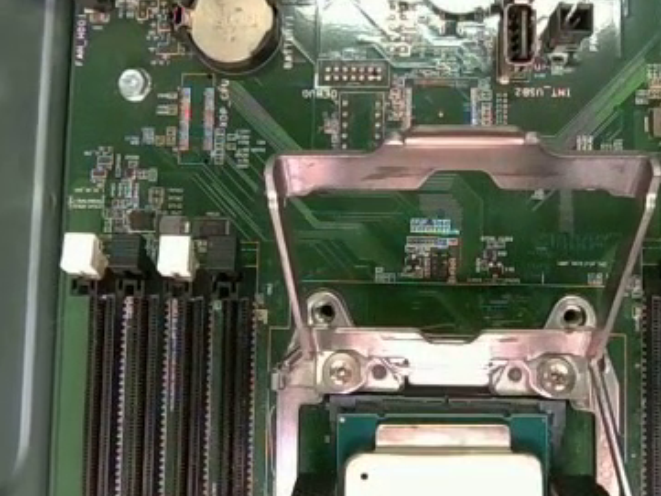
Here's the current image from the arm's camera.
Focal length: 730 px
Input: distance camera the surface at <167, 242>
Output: Its depth is about 15.3 cm.
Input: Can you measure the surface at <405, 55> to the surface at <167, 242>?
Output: Just about 6.8 cm.
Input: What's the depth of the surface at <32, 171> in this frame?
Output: Estimated at 16.7 cm.
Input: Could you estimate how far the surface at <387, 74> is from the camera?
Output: Somewhere near 16.6 cm.
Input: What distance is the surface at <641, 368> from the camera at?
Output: The surface at <641, 368> sits about 15.6 cm away.
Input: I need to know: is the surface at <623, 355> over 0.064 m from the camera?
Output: yes
